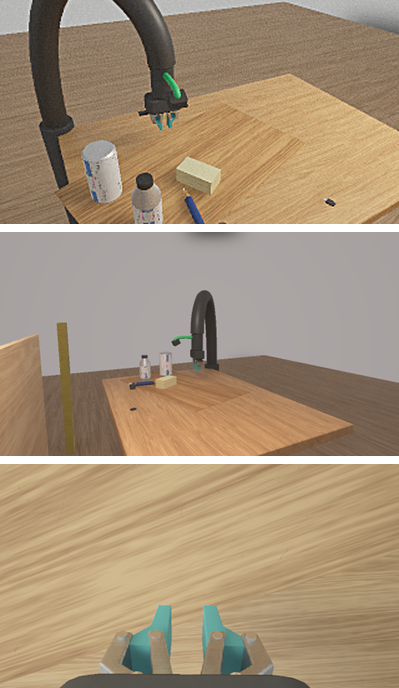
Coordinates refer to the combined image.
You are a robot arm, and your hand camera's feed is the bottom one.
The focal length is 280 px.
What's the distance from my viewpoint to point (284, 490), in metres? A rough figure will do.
0.18 m
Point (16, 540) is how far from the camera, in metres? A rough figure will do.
0.19 m
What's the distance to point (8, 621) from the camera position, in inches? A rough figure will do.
9 in
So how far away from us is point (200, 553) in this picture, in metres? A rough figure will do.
0.20 m
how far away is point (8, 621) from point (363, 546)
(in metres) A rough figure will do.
0.28 m
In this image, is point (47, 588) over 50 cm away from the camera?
no
